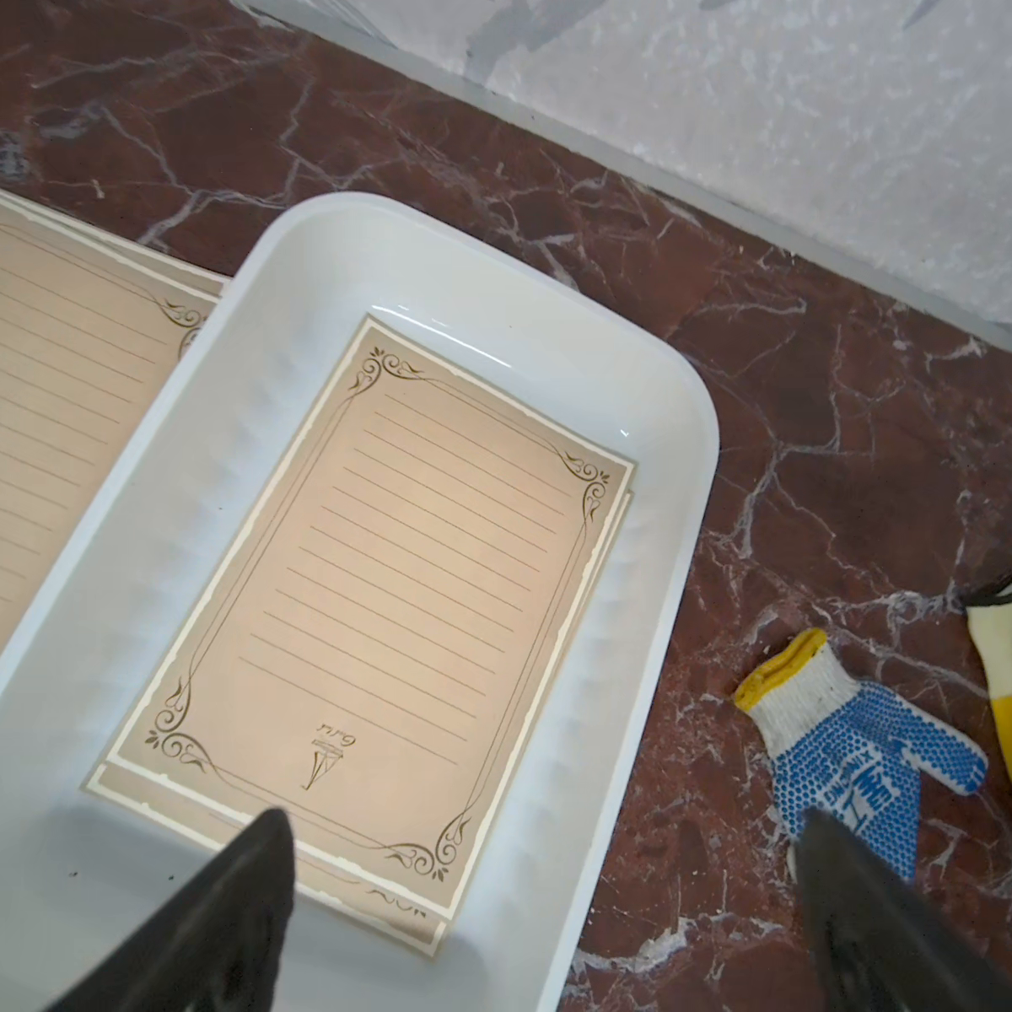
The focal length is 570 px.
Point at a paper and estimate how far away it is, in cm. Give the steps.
Pixel: (354, 672)
Opposite edges: (231, 548), (532, 715)
Span in pixels = √((532 − 231)² + (715 − 548)²) = 344 px
Actual span ≈ 18.4 cm
Distance from the camera = focal length × actual span ÷ span in pixels = 570 × 18.4 ÷ 344 = 30.5 cm
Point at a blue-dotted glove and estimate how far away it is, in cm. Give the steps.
Pixel: (849, 740)
Opposite edges: (740, 685), (918, 815)
Span in pixels = √((918 − 740)² + (815 − 685)²) = 220 px
Actual span ≈ 13.1 cm
Distance from the camera = focal length × actual span ÷ span in pixels = 570 × 13.1 ÷ 220 = 33.9 cm
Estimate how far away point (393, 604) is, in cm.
31.6
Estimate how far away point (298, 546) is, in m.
0.31
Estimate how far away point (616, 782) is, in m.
0.26
